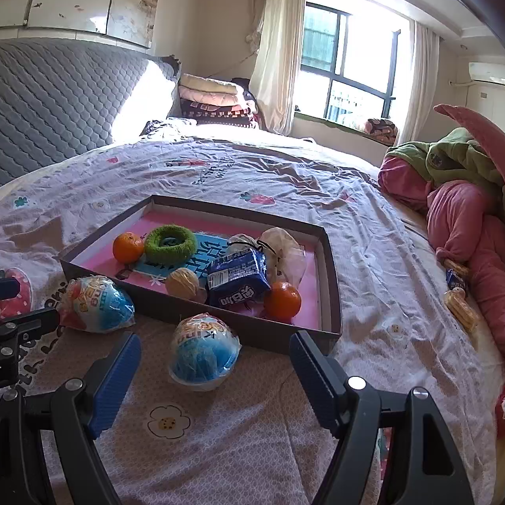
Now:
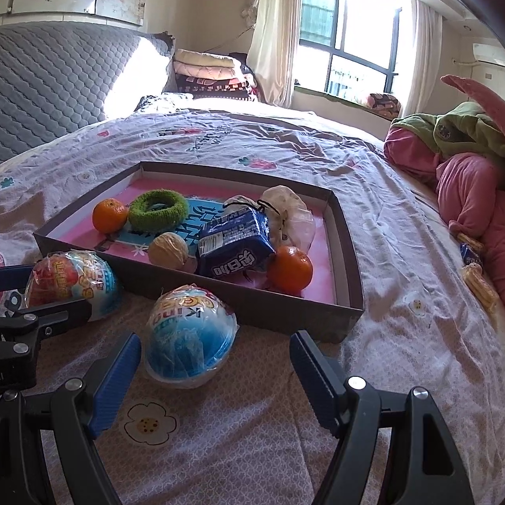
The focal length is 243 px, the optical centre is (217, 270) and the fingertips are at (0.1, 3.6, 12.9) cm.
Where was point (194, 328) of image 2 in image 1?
[210, 346]
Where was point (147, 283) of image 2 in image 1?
[164, 310]
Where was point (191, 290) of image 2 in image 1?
[206, 317]
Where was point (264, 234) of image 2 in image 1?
[262, 272]
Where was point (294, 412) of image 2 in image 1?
[284, 414]
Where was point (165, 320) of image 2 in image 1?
[188, 340]
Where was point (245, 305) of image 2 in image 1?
[246, 329]
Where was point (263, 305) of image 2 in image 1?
[260, 330]
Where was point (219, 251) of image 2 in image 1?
[225, 286]
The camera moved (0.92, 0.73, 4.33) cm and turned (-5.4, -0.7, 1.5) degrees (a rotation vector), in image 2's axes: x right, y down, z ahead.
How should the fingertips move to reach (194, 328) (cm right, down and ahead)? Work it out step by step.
Same point in image 1: (210, 346)
Lens distortion: small
Corrected for the turn = (210, 346) rotated by (5.4, 0.7, -1.5) degrees = (215, 322)
Disparity in x = 215 - 194 = 21 px
Pixels from centre = 215 - 217 = -2 px
Depth = (focal length * move right - pixels from centre * move ahead) / disparity = (243 * 0.92 - (-2) * 4.33) / 21 = (223.56 - (-8.66)) / 21 = 232.22 / 21 = 11.1 cm
Right of the camera = (x - centre x) * depth / focal length = (194 - 217) * 11.1 / 243 = -1.1 cm
Down from the camera = (y - centre y) * depth / focal length = (328 - 270) * 11.1 / 243 = 2.6 cm
Offset = (right, down, depth) - fingertips = (-1.1, 2.6, 11.1) - (0.1, 3.6, 12.9) = (-1.2, -1.0, -1.8) cm
Between the fingers? maybe
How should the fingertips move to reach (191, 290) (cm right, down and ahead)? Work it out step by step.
Same point in image 1: (206, 317)
Lens distortion: small
Corrected for the turn = (206, 317) rotated by (5.4, 0.7, -1.5) degrees = (210, 294)
Disparity in x = 210 - 191 = 19 px
Pixels from centre = 210 - 217 = -7 px
Depth = (focal length * move right - pixels from centre * move ahead) / disparity = (243 * 0.92 - (-7) * 4.33) / 19 = (223.56 - (-30.31)) / 19 = 253.87 / 19 = 13.4 cm
Right of the camera = (x - centre x) * depth / focal length = (191 - 217) * 13.4 / 243 = -1.4 cm
Down from the camera = (y - centre y) * depth / focal length = (290 - 270) * 13.4 / 243 = 1.1 cm
Offset = (right, down, depth) - fingertips = (-1.4, 1.1, 13.4) - (0.1, 3.6, 12.9) = (-1.5, -2.5, 0.5) cm
Between the fingers? no
